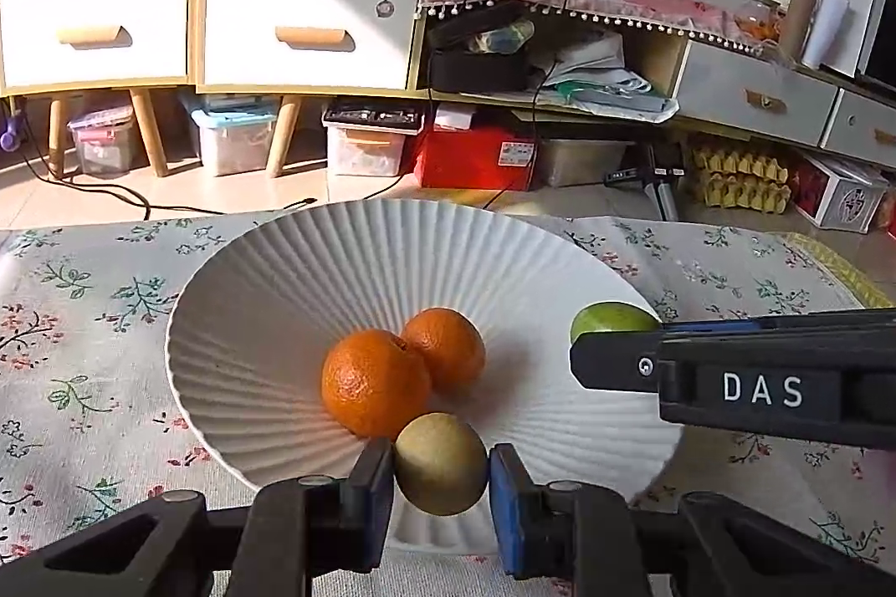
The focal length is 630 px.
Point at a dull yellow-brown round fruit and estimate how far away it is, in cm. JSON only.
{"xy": [441, 463], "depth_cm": 13.5}
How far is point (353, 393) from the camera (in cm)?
22.0
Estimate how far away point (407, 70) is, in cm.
103.0
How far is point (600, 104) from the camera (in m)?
1.086
